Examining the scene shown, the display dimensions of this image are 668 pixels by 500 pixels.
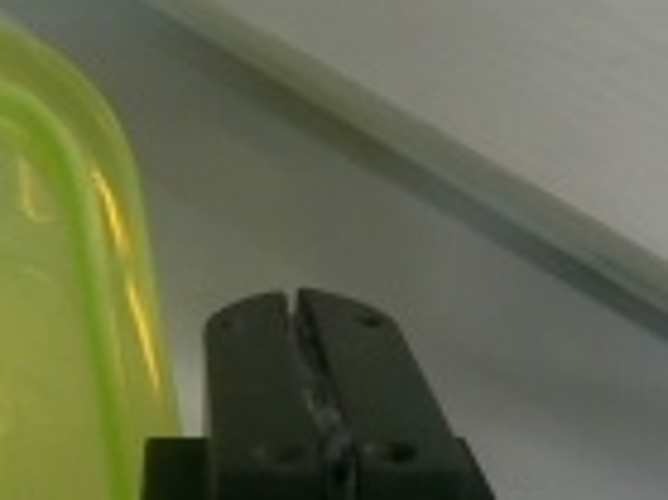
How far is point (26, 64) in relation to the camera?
0.510ft

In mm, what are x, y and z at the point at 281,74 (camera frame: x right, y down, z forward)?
(-8, -26, 159)

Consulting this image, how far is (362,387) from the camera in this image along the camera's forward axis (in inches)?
3.67

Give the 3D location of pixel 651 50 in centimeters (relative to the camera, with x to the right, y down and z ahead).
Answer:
(4.3, -2.7, 15.3)

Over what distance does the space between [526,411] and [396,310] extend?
0.024 metres

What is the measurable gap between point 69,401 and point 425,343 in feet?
0.175

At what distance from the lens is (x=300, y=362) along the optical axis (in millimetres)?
103

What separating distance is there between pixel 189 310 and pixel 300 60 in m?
0.039

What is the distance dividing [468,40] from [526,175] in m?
0.021

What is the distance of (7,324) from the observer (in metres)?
0.154

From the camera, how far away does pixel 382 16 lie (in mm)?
152

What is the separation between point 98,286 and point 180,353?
16 millimetres

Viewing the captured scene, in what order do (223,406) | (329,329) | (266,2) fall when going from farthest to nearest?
1. (266,2)
2. (329,329)
3. (223,406)

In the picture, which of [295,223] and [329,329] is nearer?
[329,329]

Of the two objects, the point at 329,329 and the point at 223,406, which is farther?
the point at 329,329

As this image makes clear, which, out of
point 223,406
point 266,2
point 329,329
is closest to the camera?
point 223,406

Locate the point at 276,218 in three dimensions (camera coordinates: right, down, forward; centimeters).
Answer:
(-0.9, -0.5, 15.9)

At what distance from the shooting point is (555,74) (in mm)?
151

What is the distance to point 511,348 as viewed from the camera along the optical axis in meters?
0.157

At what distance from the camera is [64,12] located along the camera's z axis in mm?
165

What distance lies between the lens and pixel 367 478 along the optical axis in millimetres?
80
